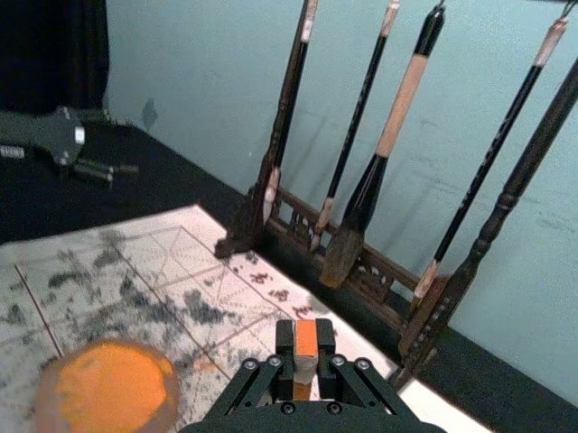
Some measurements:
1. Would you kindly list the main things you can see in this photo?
Hanging brushes, dark wooden rack, marked white sheet, round orange item, black gripper, dark mechanical device, pale wall
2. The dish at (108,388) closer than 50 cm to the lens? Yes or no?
Yes
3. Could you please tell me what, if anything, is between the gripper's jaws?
There is a small orange and whitish piece between the black jaws, though it may be part of the gripper itself.
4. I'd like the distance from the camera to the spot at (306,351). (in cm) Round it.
14 cm
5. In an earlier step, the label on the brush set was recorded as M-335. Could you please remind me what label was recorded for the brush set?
M-335
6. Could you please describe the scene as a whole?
Several brushes hang from a dark wooden rack in front of a pale blue-green wall. A white sheet with grid lines and dark smudges lies on a black surface, with a round orange item at the lower left. A black gripper reaches in from the bottom, and a dark mechanical device sits at the far left.
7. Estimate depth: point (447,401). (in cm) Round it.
33 cm
